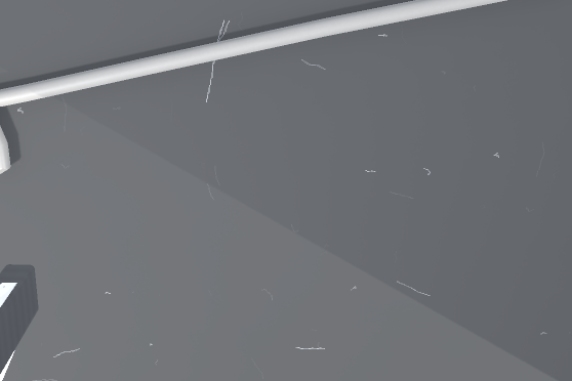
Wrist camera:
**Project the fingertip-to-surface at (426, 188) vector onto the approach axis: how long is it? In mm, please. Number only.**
101

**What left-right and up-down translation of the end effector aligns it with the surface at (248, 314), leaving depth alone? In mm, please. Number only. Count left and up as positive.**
+16, -65

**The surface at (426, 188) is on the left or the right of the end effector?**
right

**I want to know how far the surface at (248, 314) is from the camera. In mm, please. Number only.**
250

